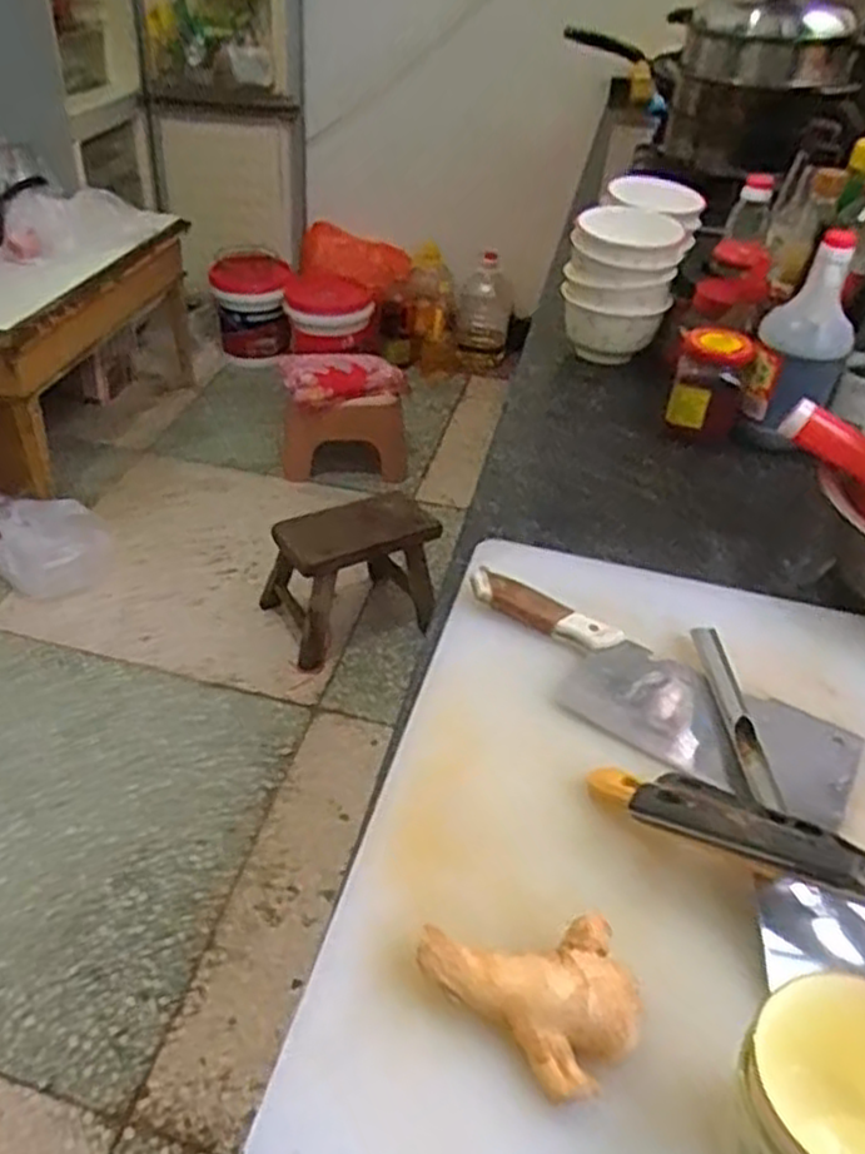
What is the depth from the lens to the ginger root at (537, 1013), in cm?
45.4
